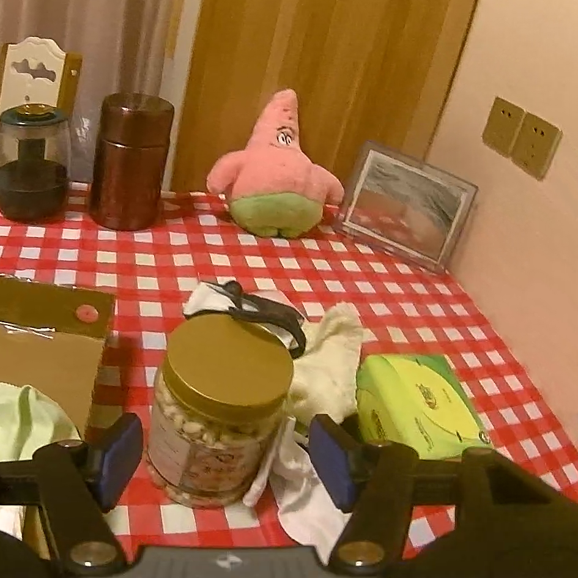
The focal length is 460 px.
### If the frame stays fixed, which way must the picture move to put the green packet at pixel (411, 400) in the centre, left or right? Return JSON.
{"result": "left"}

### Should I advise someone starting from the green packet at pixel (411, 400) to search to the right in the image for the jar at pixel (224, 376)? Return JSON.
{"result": "no"}

